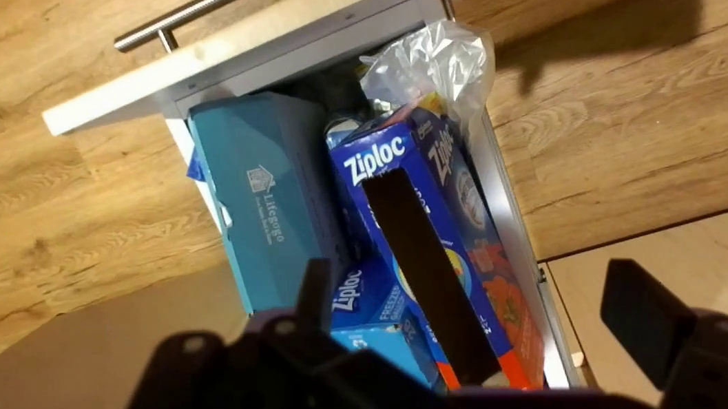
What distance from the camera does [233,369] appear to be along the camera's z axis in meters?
0.109

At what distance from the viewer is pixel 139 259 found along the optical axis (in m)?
1.130

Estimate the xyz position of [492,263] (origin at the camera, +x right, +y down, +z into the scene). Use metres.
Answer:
(0.098, 0.045, 0.380)

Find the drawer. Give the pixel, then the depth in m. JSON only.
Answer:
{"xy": [297, 27], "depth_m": 0.280}

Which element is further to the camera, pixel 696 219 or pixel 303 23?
pixel 696 219

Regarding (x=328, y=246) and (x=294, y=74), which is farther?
(x=328, y=246)

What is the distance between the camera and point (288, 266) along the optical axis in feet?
1.411

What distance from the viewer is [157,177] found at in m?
1.062

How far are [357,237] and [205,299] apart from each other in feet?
1.547

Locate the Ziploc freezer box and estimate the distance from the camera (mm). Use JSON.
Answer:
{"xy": [370, 310], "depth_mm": 400}

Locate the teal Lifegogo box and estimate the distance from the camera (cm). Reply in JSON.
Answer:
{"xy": [264, 198], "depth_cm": 42.6}

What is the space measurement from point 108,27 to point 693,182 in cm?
117.4

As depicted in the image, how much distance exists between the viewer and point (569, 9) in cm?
93.9

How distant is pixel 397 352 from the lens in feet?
1.251

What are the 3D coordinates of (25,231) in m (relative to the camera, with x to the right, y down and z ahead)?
(-0.762, 0.062, 1.151)

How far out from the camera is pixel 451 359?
0.368 meters

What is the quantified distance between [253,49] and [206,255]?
0.882m

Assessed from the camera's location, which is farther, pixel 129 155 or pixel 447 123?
pixel 129 155

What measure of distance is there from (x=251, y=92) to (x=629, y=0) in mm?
811

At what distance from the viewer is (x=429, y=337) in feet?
1.250
